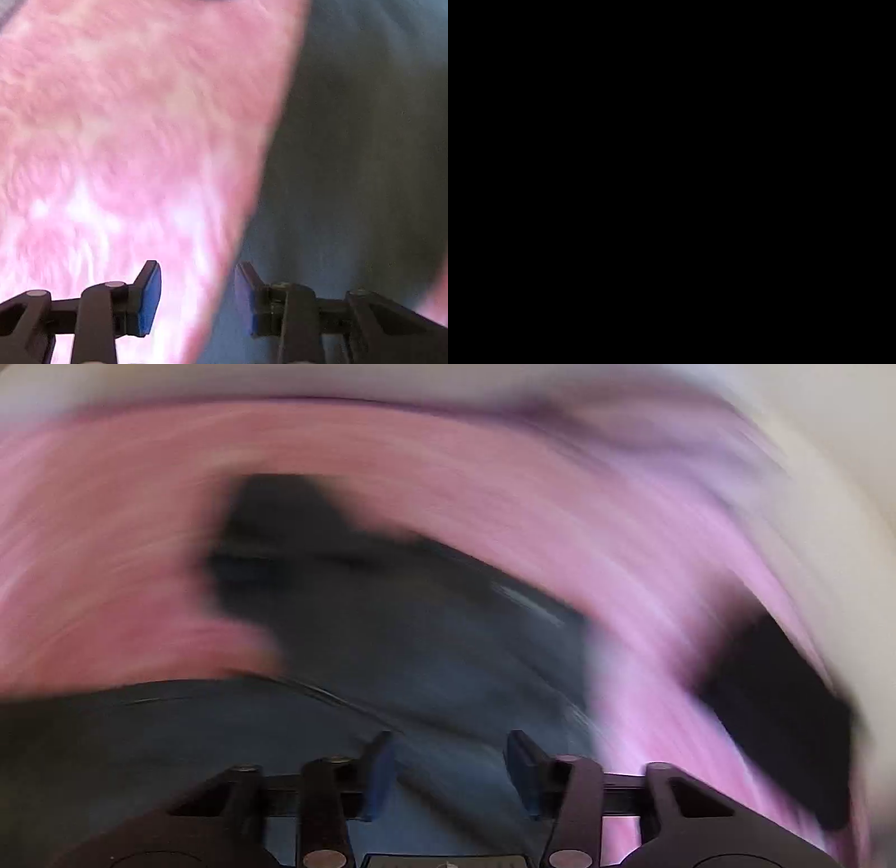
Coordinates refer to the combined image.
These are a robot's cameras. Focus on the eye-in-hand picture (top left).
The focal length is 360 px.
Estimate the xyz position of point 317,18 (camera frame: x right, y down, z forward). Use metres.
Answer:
(0.106, -0.184, 0.361)

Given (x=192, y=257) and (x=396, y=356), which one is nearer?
(x=396, y=356)

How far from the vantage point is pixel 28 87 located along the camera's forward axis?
0.466m

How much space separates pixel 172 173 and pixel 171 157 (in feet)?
0.054

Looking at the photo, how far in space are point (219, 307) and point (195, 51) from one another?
277 millimetres

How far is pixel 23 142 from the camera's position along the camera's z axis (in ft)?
1.386

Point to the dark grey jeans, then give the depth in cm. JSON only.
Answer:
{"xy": [386, 127], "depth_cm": 29.9}

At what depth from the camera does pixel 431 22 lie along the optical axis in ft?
1.048

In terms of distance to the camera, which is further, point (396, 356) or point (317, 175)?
point (317, 175)

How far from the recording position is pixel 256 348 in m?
0.257

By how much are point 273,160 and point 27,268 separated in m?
0.290

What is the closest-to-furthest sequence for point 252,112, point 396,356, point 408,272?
point 396,356
point 408,272
point 252,112

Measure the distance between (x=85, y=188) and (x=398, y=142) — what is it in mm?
316

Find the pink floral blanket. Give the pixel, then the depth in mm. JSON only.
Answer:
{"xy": [109, 127], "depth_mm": 384}

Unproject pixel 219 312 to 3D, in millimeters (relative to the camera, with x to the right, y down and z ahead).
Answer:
(-3, 108, 279)

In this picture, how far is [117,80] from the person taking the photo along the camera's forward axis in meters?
0.407

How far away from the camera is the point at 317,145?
0.310m

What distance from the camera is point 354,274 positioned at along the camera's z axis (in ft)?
0.860

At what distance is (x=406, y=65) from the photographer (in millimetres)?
314
